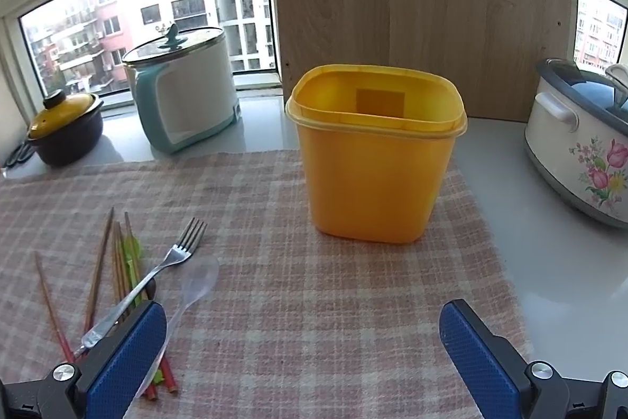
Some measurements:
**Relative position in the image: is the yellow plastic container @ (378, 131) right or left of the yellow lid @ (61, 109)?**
right

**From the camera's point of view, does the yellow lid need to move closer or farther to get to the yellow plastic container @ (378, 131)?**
closer

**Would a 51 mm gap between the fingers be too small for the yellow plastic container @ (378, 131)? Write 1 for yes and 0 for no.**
1

